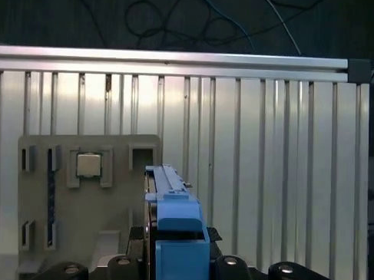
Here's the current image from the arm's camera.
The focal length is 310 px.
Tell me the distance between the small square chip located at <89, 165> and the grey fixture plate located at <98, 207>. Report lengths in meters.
0.066
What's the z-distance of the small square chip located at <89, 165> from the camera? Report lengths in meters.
0.433
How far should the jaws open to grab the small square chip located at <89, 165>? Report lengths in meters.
0.034
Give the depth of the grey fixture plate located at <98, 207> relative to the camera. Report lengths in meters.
0.445
